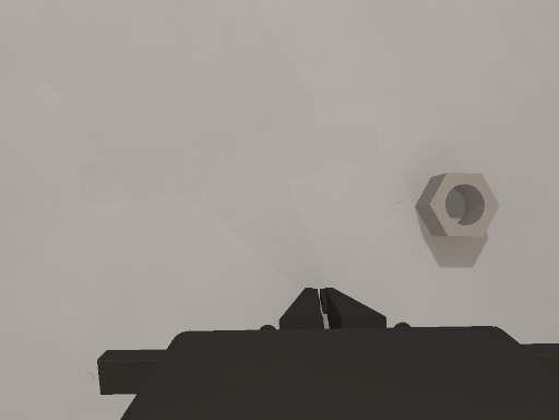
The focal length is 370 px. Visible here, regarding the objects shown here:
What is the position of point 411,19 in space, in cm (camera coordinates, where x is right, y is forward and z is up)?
(5.9, 16.7, 8.6)

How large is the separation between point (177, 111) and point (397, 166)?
98 mm

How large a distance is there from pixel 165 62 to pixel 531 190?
0.559ft

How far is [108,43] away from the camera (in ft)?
0.508

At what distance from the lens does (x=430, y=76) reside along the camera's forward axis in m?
0.166

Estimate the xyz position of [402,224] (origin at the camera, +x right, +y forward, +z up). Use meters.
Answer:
(0.053, 0.161, -0.006)

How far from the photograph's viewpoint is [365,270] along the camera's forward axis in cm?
15.9

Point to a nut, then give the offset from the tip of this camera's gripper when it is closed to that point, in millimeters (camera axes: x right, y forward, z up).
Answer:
(473, 200), offset (66, 6, 38)

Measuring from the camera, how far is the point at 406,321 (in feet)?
0.523

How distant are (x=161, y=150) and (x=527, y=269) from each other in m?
0.168

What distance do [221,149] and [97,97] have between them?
55mm

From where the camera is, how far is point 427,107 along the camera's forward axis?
0.165 meters

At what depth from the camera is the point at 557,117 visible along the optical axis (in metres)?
0.170

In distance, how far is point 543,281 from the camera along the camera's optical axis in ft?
0.543

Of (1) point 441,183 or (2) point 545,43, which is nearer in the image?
(1) point 441,183

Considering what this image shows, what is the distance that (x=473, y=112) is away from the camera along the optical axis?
167 millimetres

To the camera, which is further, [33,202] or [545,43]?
[545,43]
